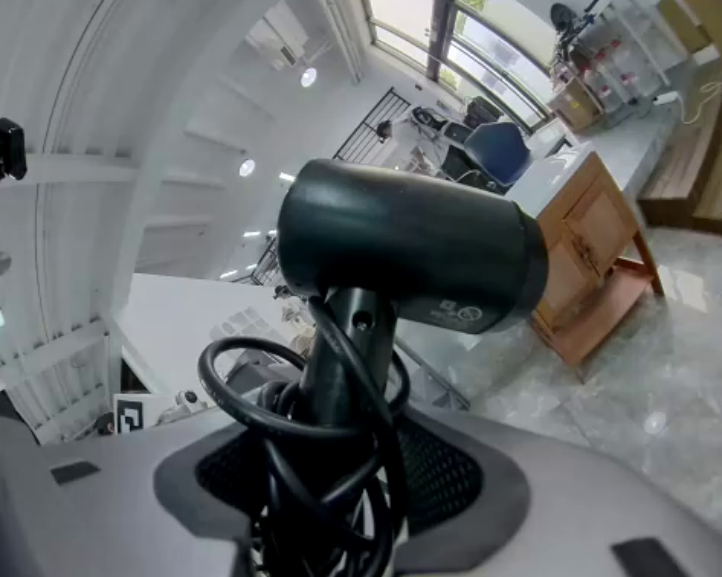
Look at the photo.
Question: Does the hair dryer at x=402, y=251 appear deeper in the image than point x=238, y=110?
a) Yes b) No
Answer: b

Question: Which of point x=547, y=374 and point x=521, y=165 is at the front, depth-wise?
a) point x=547, y=374 b) point x=521, y=165
Answer: a

Question: Distance of the hair dryer at x=402, y=251 relative to point x=238, y=110?
a) 415.4 cm b) 700.6 cm
Answer: b

Question: Between point x=428, y=264 and point x=383, y=199, how far is it?
a) 4.0 cm b) 8.5 cm
Answer: a

Question: Camera distance of point x=512, y=171?
a) 131.8 cm b) 83.3 cm
Answer: a

Question: Now determine: point x=495, y=396 or point x=428, y=264, which is farther from the camera?
a) point x=495, y=396 b) point x=428, y=264
Answer: a

